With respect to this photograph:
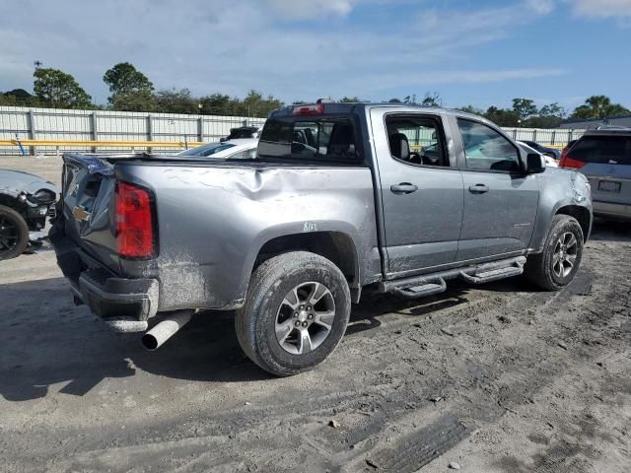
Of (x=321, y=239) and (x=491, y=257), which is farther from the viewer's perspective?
(x=491, y=257)

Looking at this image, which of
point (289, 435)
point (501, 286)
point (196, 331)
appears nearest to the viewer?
point (289, 435)

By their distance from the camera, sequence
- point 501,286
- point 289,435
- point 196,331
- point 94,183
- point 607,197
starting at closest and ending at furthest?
1. point 289,435
2. point 94,183
3. point 196,331
4. point 501,286
5. point 607,197

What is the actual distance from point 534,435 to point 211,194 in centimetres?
244

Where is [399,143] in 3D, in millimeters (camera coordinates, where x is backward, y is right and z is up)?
(-4457, 709, 783)

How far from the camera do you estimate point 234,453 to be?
2.93 metres

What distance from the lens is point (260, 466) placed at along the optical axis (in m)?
2.83

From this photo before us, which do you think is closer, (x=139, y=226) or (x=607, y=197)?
(x=139, y=226)

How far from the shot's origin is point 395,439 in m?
3.11

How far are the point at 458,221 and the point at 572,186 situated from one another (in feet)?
6.90

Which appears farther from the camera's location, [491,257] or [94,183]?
[491,257]

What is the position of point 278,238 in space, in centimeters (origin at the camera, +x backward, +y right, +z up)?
(-379, -26, -2)

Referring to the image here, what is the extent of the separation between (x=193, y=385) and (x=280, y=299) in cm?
87

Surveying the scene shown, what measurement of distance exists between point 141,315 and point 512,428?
235 centimetres

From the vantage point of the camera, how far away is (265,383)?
3.76 meters

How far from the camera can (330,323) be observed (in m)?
3.93

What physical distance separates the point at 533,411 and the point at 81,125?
2918cm

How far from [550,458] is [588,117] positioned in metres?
73.1

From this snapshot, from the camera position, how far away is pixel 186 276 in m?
3.31

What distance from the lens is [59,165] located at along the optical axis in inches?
823

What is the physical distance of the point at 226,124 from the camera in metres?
31.1

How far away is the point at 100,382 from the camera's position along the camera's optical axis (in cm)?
372

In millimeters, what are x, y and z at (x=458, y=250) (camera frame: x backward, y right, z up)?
(-4805, 1300, -130)
